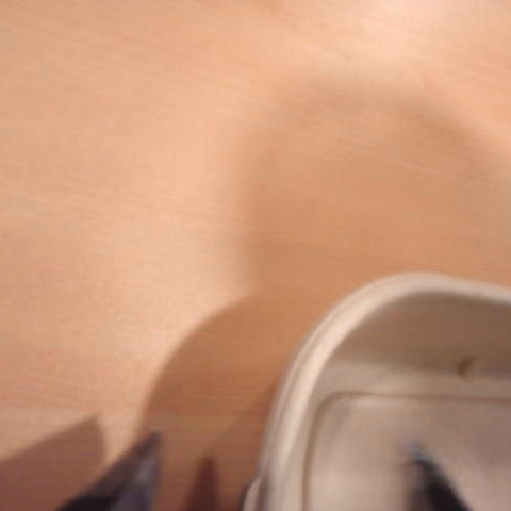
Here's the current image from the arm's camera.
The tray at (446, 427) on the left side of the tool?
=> No.
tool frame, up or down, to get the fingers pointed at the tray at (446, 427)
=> Down.
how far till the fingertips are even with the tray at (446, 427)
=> 2.1 in.
